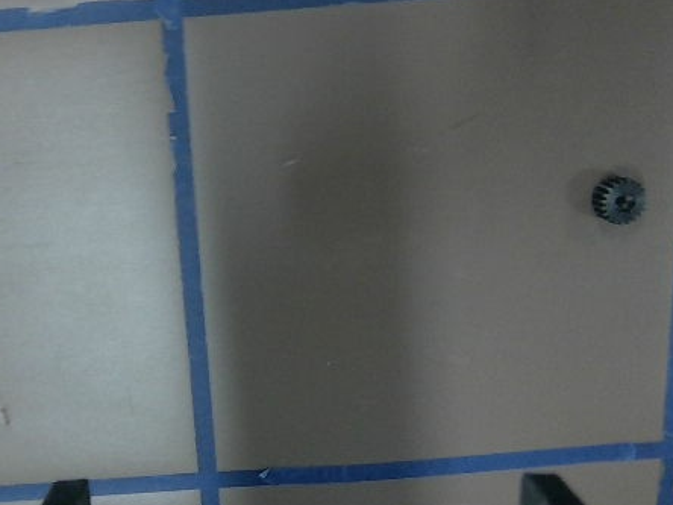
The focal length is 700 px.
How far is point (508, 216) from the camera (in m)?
0.340
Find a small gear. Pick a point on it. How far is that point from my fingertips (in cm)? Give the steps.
Where the fingertips would meet: pixel (301, 491), depth ≈ 16.0 cm
Small gear: pixel (617, 194), depth ≈ 33.4 cm
Forward = object depth - fingertip depth = 33.4 - 16.0 = 17.4 cm
Right of the fingertips ≈ 16.4 cm
Down from the fingertips ≈ -7.9 cm
Distance = sqrt(forward^2 + right^2 + down^2) = sqrt(17.4^2 + 16.4^2 + (-7.9)^2) = 25.2 cm
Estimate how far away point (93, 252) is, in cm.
34.7
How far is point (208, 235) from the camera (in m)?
0.344
